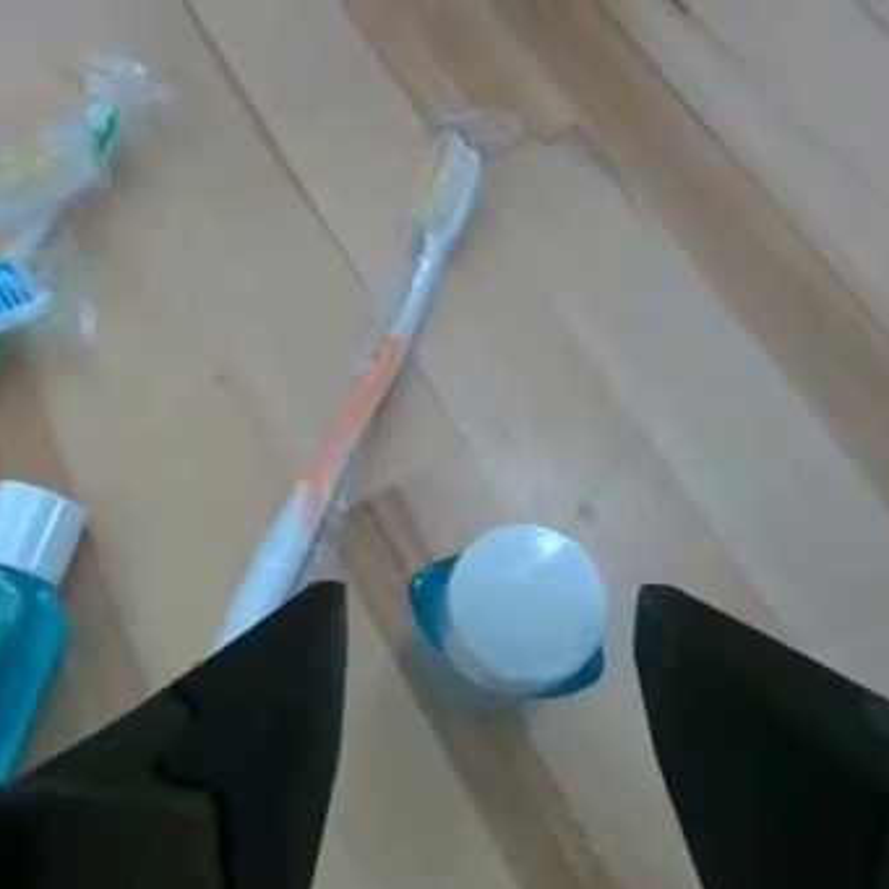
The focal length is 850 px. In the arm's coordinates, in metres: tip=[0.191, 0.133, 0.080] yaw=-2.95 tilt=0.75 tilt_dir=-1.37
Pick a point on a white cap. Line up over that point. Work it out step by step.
White cap: at (27, 533)
Spot straight below the gripper: (463, 706)
Gap right in the picture ≈ -0.101 m
Gap up in the picture ≈ 0.036 m
Picture right, in the arm's axes = (cos(yaw), sin(yaw)) = (cos(-2.95), sin(-2.95)) = (-0.982, -0.190)
Picture up, in the arm's axes = (-sin(yaw), cos(yaw)) = (0.190, -0.982)
Move = gap right × picture right + gap up × picture up = -0.101 × (-0.982, -0.190) + 0.036 × (0.190, -0.982) = (0.106, -0.016) m
Target = tip + move = (0.191, 0.133) + (0.106, -0.016) = (0.297, 0.117) m
Length of the move = √(0.106² + (-0.016)²) = 0.107 m
Lined up to begin with (within 0.02 m)? 0.107 ≥ 0.02, so no
